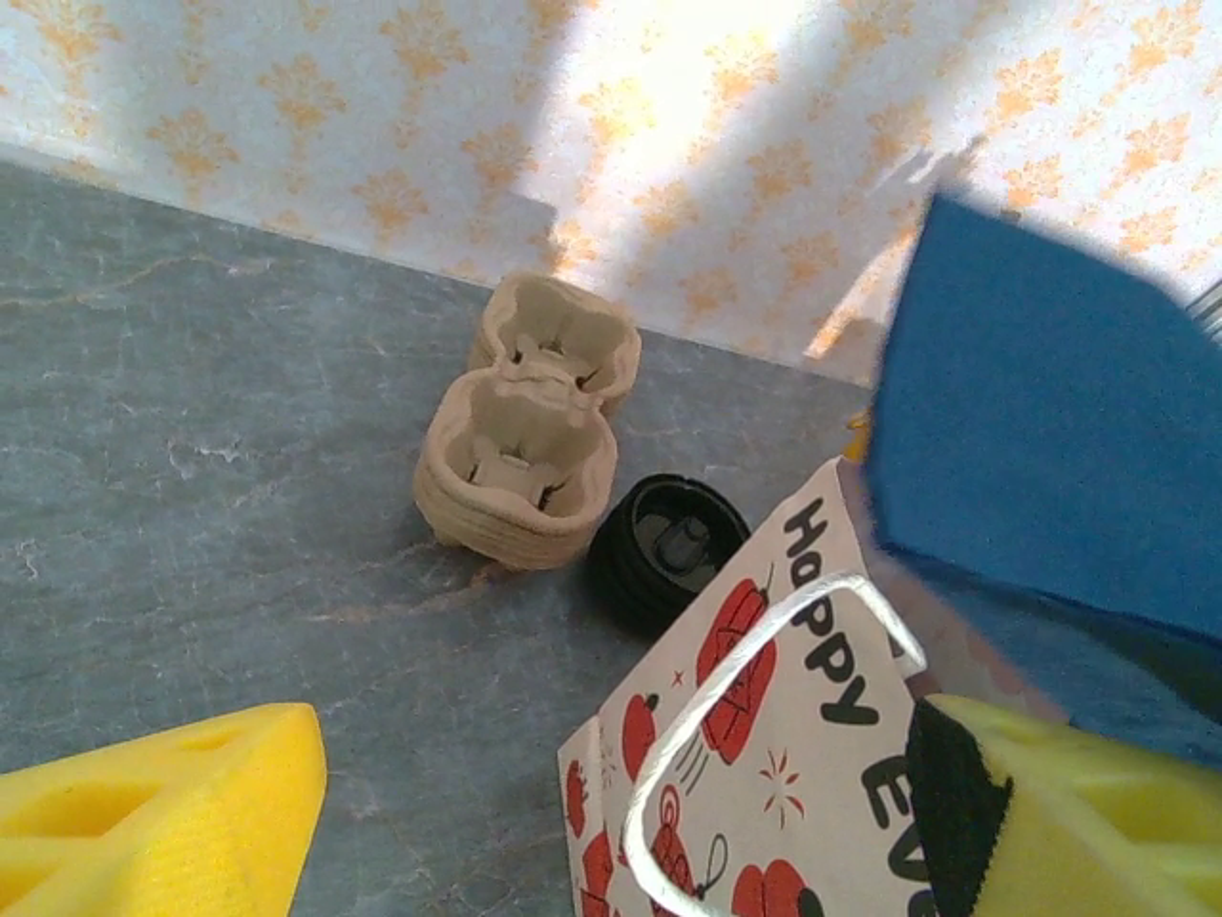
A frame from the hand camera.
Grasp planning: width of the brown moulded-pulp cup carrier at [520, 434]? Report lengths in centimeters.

approx. 10.6 cm

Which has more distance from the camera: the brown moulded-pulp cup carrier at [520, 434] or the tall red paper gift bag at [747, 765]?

the brown moulded-pulp cup carrier

